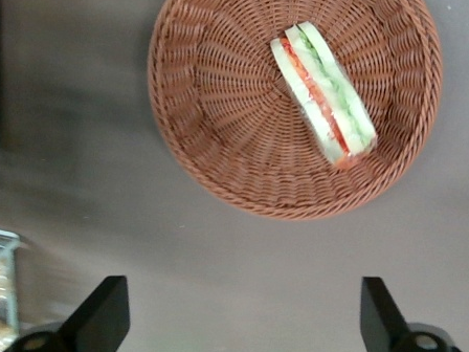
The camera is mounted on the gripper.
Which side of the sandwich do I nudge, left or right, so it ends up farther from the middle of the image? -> left
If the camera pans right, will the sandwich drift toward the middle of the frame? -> yes
